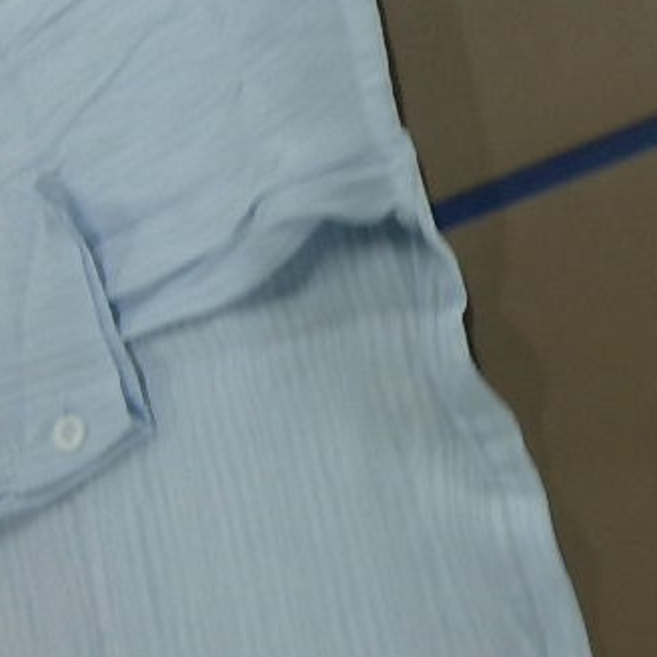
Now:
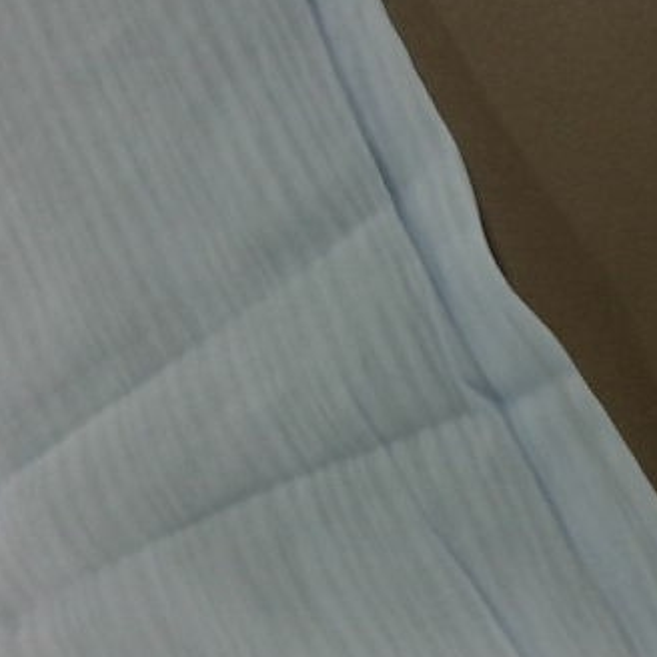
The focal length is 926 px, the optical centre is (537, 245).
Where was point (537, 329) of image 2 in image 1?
out of view
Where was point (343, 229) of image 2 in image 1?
out of view
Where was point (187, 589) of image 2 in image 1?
out of view
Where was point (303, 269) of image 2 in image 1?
out of view
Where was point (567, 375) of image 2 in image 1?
out of view
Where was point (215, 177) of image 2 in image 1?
out of view
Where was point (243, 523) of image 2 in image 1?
out of view
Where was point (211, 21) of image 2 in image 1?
out of view
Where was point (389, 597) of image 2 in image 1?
out of view
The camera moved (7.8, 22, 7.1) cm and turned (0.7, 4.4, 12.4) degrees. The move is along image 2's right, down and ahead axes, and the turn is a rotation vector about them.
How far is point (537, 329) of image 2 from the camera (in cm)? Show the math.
In image 1: out of view, so can't triangulate
Estimated depth ≈ 17.9 cm
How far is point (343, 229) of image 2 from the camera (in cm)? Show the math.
In image 1: out of view, so can't triangulate
Estimated depth ≈ 18.9 cm
